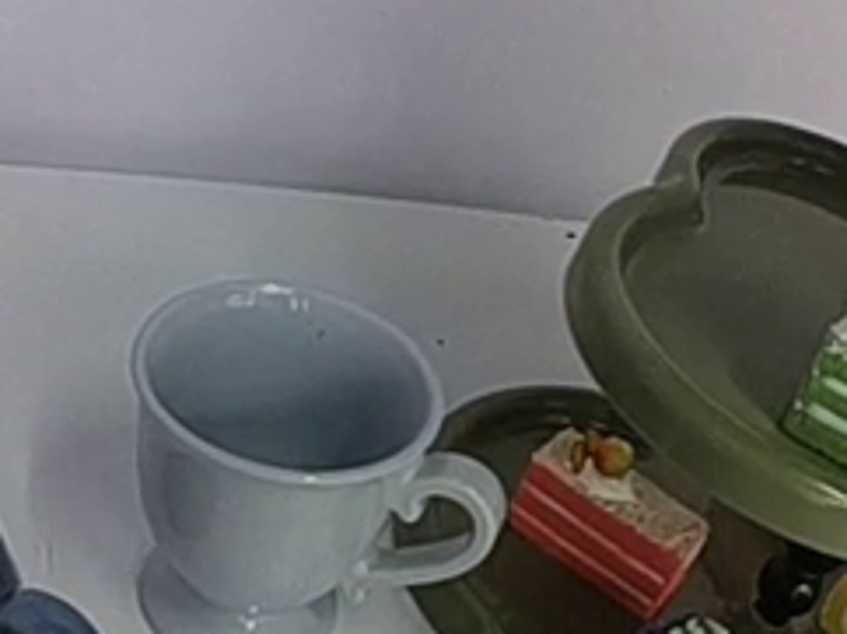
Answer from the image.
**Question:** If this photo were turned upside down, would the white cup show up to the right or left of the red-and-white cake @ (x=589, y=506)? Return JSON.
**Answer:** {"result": "right"}

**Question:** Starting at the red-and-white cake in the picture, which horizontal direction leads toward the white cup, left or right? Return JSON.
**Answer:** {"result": "left"}

